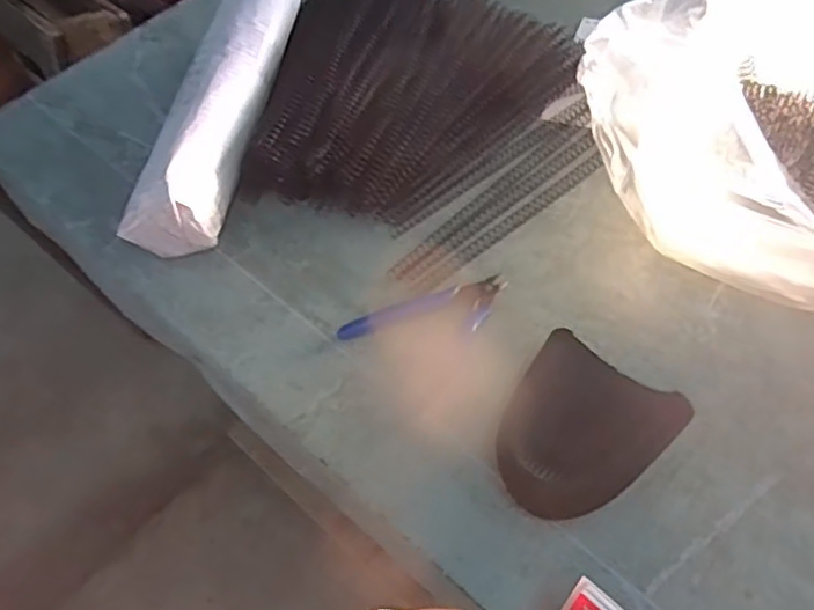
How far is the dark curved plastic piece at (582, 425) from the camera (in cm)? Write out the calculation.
Opposite edges: (614, 367), (529, 515)
Real size ≈ 10.4 cm
Apparent size = √((614 - 529)² + (515 - 367)²) = 171 px
Focal length ≈ 700 px
Depth = focal length · real size / apparent size = 700 · 10.4 / 171 = 42.6 cm
